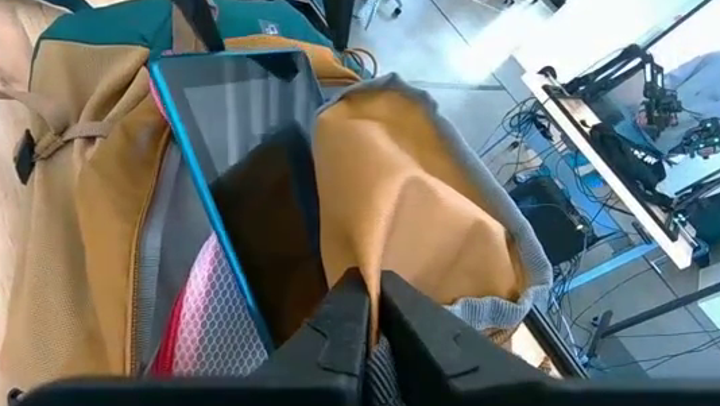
What's the distance to the point at <688, 190> from the camera position? Roughly is fine. Spell it out.
=> ten feet
The point at <695, 166> — depth? Roughly is fine. Spell it out.
=> ten feet
Where along the depth axis is the point at <538, 171>, counting from the camera? Roughly is fine. Spell it out.
=> ten feet
Along the viewing direction, how far away is the point at <591, 321>? Roughly is fine. Spell it out.
=> ten feet
